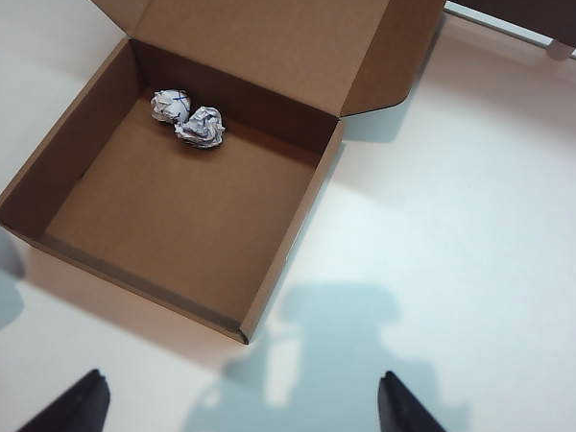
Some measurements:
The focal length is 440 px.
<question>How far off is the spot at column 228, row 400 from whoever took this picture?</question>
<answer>Looks like 12.8 inches.</answer>
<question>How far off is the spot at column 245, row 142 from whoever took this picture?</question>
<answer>Looks like 16.1 inches.</answer>
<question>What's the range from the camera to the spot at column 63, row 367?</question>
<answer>That's 13.0 inches.</answer>
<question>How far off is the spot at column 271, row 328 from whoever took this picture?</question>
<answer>About 13.7 inches.</answer>
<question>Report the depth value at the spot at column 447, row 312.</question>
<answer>The camera is 14.0 inches from the spot at column 447, row 312.</answer>
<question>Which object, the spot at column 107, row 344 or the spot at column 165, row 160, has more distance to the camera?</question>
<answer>The spot at column 165, row 160 is deeper.</answer>
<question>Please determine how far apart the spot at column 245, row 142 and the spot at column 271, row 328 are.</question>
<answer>Close to 6.8 inches.</answer>
